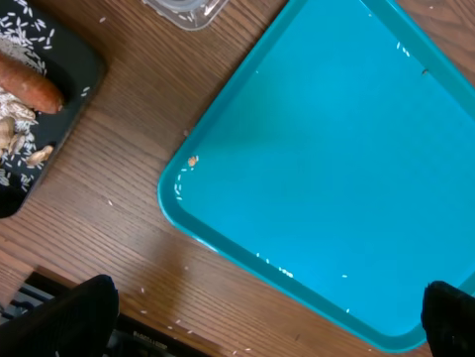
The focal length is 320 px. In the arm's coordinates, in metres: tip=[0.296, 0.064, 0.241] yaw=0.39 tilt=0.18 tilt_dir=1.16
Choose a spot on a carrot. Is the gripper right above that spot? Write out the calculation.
Carrot: pixel (9, 73)
Spot straight below the gripper: (239, 134)
Gap right in the image: about -0.186 m
Gap up in the image: about 0.059 m
Image right, in the arm's axes = (cos(yaw), sin(yaw)) = (cos(0.39), sin(0.39)) = (0.925, 0.380)
Image up, in the arm's axes = (-sin(yaw), cos(yaw)) = (-0.380, 0.925)
Move = gap right * image right + gap up * image up = -0.186 * (0.925, 0.380) + 0.059 * (-0.380, 0.925) = (-0.194, -0.016) m
Goal = tip + move = (0.296, 0.064) + (-0.194, -0.016) = (0.102, 0.048) m
Distance to move = sqrt((-0.194)^2 + (-0.016)^2) = 0.195 m
Lined up (within 0.02 m)? 0.195 >= 0.02, so no
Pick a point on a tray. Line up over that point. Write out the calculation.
Tray: pixel (352, 178)
Spot straight below the gripper: (239, 134)
Gap right in the image: about 0.124 m
Gap up in the image: about -0.051 m
Image right, in the arm's axes = (cos(yaw), sin(yaw)) = (cos(0.39), sin(0.39)) = (0.925, 0.380)
Image up, in the arm's axes = (-sin(yaw), cos(yaw)) = (-0.380, 0.925)
Move = gap right * image right + gap up * image up = 0.124 * (0.925, 0.380) + (-0.051) * (-0.380, 0.925) = (0.134, 0.000) m
Goal = tip + move = (0.296, 0.064) + (0.134, 0.000) = (0.430, 0.064) m
Distance to move = sqrt(0.134^2 + 0.000^2) = 0.134 m
Lined up before moving (within 0.02 m)? 0.134 >= 0.02, so no
